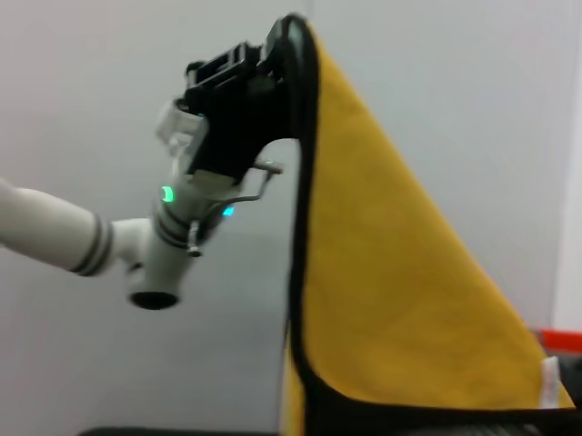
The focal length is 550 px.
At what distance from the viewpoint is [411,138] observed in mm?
757

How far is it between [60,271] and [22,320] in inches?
2.98

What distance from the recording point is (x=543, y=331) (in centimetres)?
64.9

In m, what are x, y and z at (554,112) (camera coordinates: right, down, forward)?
(0.364, -0.153, 0.788)

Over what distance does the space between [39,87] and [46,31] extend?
0.069 meters

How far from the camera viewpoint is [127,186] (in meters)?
0.704

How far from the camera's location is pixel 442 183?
0.767 m

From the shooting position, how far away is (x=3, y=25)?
26.42 inches

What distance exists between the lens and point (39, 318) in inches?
27.39

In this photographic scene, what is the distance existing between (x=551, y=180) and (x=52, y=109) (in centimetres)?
67.8

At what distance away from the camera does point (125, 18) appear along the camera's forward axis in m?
0.693

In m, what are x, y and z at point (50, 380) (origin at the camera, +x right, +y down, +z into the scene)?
(-0.311, 0.203, 0.702)

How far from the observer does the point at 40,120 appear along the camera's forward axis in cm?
68.3

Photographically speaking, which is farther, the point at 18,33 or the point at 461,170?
the point at 461,170

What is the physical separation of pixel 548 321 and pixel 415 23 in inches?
18.28

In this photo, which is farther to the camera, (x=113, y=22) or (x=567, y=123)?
(x=567, y=123)

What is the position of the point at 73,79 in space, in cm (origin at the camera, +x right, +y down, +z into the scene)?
(-27.6, -17.4, 68.7)

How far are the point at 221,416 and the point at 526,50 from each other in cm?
65.6

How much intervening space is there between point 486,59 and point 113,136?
0.512 metres

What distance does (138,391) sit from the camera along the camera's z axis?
2.373 feet
